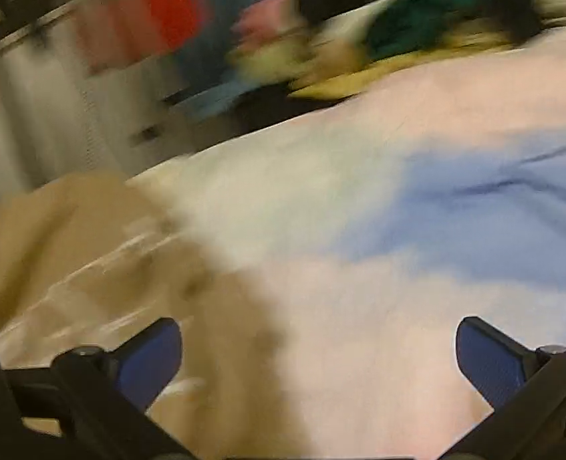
The distance of the surface at (x=308, y=269) from the surface at (x=442, y=235) is about 8.8 centimetres.
From the lens, the surface at (x=442, y=235) is about 30.1 centimetres away.
As the crow flies, the surface at (x=337, y=340) to the surface at (x=532, y=438) is 20.6 centimetres.
The segment joining the surface at (x=477, y=6) and the surface at (x=180, y=48) has a length of 81.6 centimetres.
The camera is separated from the surface at (x=308, y=269) by 32.0 centimetres.
The estimated depth of the surface at (x=337, y=340) from the camera is 26.7 centimetres.
The camera sees the surface at (x=477, y=6) at a depth of 94.2 centimetres.
Weighing the surface at (x=180, y=48) against the surface at (x=72, y=146) for camera distance, the nearer is the surface at (x=180, y=48).
